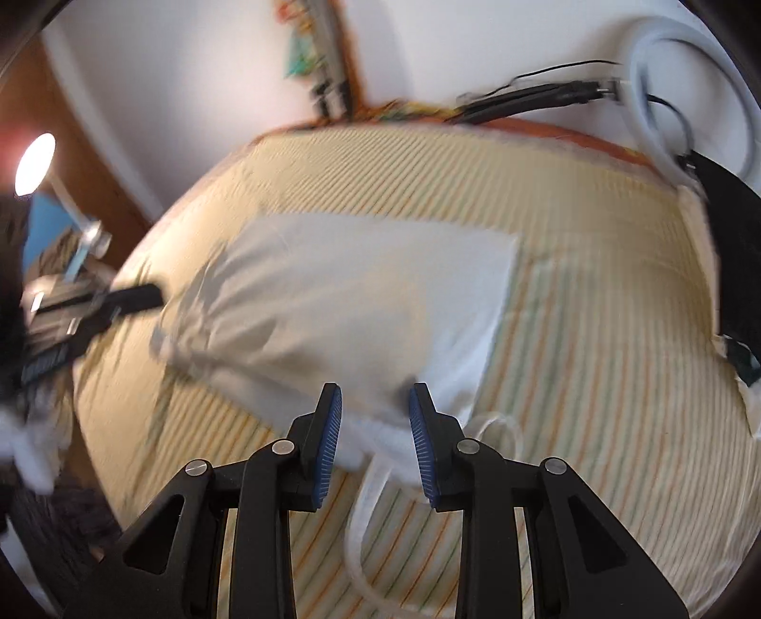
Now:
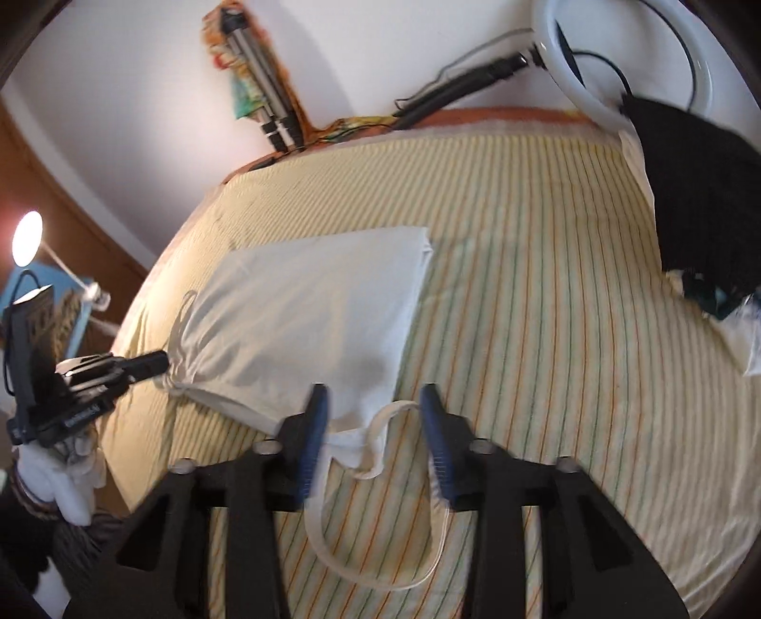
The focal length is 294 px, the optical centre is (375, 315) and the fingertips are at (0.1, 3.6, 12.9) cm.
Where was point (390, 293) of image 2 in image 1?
[474, 299]
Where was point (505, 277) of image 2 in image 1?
[582, 307]
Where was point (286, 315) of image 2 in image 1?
[336, 299]
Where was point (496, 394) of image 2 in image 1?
[570, 428]
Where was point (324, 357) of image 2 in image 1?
[388, 356]
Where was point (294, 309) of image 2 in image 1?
[346, 295]
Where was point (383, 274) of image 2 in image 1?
[465, 277]
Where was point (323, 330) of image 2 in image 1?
[386, 325]
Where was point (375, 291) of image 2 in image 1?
[457, 294]
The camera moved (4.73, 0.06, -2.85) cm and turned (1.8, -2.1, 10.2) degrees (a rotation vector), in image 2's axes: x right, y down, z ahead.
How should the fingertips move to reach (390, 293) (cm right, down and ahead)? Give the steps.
Same point in image 1: (474, 299)
Lens distortion: small
With the camera's turn undone = (474, 299) rotated by (-1.8, 2.1, -10.2) degrees = (482, 290)
Disparity in x = 482 − 390 = 92 px
Pixels from centre = 482 − 375 = 107 px
Depth = (focal length × move right − pixels from centre × move ahead) ÷ disparity = (294 × 4.73 − 107 × (-2.85)) ÷ 92 = (1390.62 − (-304.95)) ÷ 92 = 1695.57 ÷ 92 = 18.4 cm
Right of the camera = (x − centre x) × depth ÷ focal length = (390 − 375) × 18.4 ÷ 294 = 0.9 cm
Down from the camera = (y − centre y) × depth ÷ focal length = (293 − 315) × 18.4 ÷ 294 = -1.4 cm
Offset = (right, down, depth) − fingertips = (0.9, -1.4, 18.4) − (0.1, 3.6, 12.9) = (0.8, -5.0, 5.5) cm
Between the fingers? no
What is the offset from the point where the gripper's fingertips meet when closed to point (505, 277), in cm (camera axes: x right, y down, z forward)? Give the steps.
Same point in image 1: (582, 307)
Lens distortion: too large to triangulate
Depth by eye ≈ 17.0 cm
Right of the camera ≈ 8.1 cm
Down from the camera ≈ -2.4 cm
Offset = (right, down, depth) − fingertips = (8.1, -2.4, 17.0) − (0.1, 3.6, 12.9) = (8.0, -6.0, 4.1) cm
Between the fingers? no
